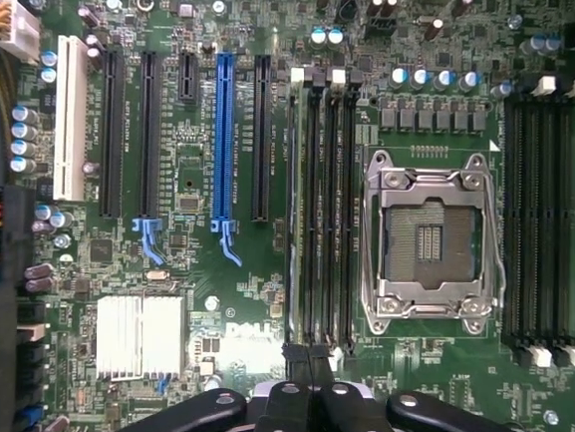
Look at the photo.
Prompt: What's the distance to the socket at (430, 238) from the camera position? Answer in metres. Answer in JSON.
Response: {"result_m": 0.221}

Prompt: If I'm looking through this camera, how far away is the ram at (295, 209)? Answer in metres. Answer in JSON.
Response: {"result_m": 0.220}

Prompt: How far does the camera sit from the surface at (263, 215)? Answer in metres. Answer in JSON.
Response: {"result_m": 0.217}

Prompt: How far back from the lens is the surface at (91, 276)? Answer in metres. Answer in JSON.
Response: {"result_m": 0.216}

Prompt: depth of the surface at (424, 120)
Answer in metres. Answer in JSON.
Response: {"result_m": 0.218}

Prompt: Can you tell how far the surface at (223, 200) is from the camera? Answer in metres. Answer in JSON.
Response: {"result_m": 0.213}

